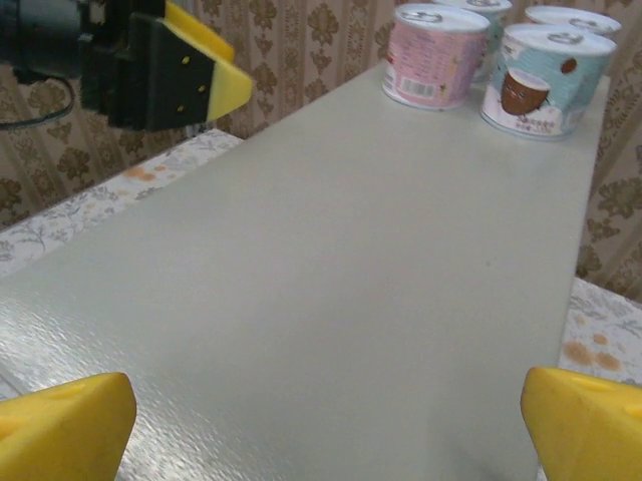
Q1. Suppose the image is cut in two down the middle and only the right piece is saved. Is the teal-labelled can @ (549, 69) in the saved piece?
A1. Yes.

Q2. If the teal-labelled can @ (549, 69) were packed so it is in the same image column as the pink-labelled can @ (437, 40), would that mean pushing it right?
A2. No.

